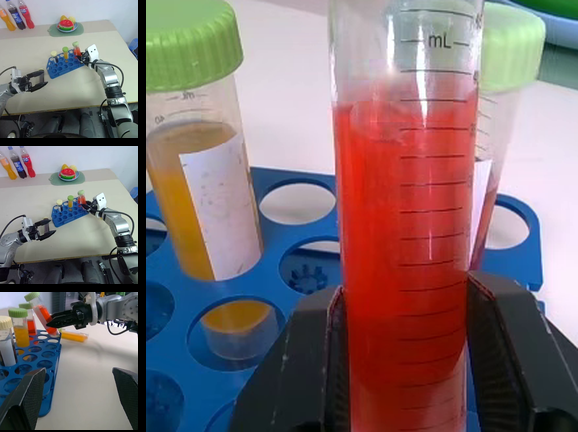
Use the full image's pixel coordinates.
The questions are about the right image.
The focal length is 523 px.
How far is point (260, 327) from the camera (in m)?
0.173
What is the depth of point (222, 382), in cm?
13.8
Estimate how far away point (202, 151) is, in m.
0.132
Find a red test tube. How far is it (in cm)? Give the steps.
Pixel: (401, 225)
Opposite edges: (340, 239), (469, 241)
Span in pixels = sqrt((469 - 340)**2 + (241 - 239)**2) = 129 px
Real span ~ 2.5 cm
Depth = focal length * real span / span in pixels = 523 * 2.5 / 129 = 10.1 cm
